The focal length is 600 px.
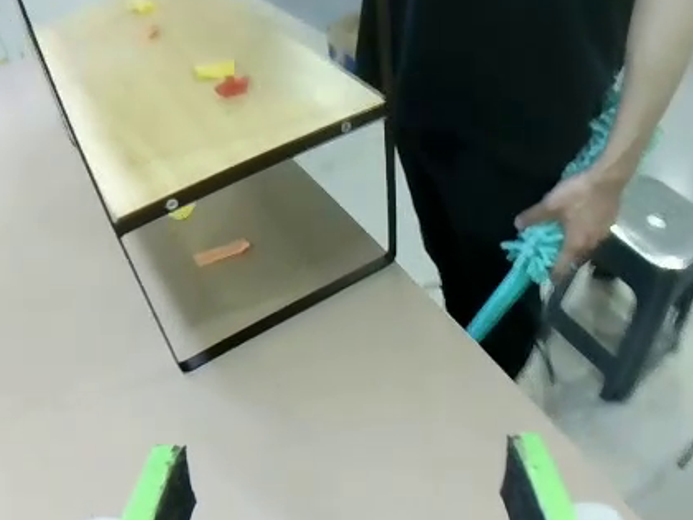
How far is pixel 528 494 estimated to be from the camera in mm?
116

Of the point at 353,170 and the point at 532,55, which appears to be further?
the point at 353,170

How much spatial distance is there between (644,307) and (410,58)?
0.760 m

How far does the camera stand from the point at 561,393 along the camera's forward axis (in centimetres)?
133.5

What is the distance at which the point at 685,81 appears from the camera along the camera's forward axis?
2258 millimetres

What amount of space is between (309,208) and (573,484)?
1.138 feet

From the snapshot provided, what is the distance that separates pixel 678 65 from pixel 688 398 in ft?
3.499

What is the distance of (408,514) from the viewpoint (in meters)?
0.365

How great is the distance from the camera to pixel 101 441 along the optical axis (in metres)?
0.414

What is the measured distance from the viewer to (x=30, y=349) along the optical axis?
18.91 inches

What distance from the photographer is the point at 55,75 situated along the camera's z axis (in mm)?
496

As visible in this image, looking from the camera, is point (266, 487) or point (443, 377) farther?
point (443, 377)

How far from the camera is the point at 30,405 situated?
43.9cm

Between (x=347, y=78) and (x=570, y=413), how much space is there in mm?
1122

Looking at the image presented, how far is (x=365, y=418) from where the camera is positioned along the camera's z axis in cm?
41.7

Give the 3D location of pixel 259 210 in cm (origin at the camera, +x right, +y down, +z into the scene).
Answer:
(-8.4, -4.9, 57.8)

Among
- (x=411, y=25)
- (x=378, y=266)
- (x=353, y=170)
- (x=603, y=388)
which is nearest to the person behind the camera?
(x=378, y=266)

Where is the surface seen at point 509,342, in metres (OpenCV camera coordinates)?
(0.266, 0.133, 0.945)

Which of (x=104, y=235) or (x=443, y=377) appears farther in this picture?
(x=104, y=235)

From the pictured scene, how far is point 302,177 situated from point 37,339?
30.6 cm

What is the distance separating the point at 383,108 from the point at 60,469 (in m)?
0.360

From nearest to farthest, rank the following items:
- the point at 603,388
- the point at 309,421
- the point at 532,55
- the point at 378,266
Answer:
the point at 309,421
the point at 378,266
the point at 532,55
the point at 603,388

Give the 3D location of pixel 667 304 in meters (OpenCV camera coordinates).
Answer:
(0.643, 0.085, 1.073)
